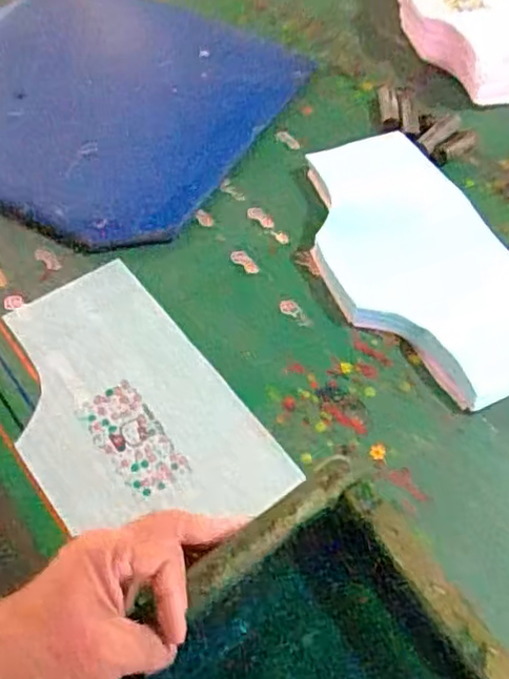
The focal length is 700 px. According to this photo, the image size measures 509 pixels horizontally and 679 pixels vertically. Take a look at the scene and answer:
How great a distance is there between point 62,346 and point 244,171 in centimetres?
28.1

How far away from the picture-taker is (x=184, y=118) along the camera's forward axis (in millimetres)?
741

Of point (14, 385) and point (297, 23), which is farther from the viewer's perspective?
point (297, 23)

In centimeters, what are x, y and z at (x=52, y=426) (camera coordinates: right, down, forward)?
(-16.6, 7.0, 57.1)

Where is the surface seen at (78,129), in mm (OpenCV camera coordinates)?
(-188, -225, 731)

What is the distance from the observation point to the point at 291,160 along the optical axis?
75.5 centimetres

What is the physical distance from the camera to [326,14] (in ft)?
2.936

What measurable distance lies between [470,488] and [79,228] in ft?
1.412

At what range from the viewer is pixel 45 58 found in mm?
752

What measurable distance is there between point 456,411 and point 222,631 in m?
0.268

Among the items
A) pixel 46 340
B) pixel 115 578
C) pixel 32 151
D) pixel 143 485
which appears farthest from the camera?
pixel 32 151

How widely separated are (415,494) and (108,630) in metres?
0.262

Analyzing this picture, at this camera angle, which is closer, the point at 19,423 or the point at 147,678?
the point at 147,678

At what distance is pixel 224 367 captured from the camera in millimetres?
608

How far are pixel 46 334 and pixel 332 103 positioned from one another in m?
0.438

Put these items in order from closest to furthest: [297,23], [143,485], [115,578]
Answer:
[115,578] → [143,485] → [297,23]

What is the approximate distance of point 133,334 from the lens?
0.625m

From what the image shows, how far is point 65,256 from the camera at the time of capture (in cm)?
67.3

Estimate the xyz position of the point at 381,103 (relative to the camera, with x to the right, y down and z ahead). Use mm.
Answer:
(148, -277, 804)

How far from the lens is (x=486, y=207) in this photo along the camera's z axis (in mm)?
727

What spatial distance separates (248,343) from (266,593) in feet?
0.753

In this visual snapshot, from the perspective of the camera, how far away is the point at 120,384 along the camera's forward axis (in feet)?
1.960

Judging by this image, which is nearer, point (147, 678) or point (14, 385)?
point (147, 678)
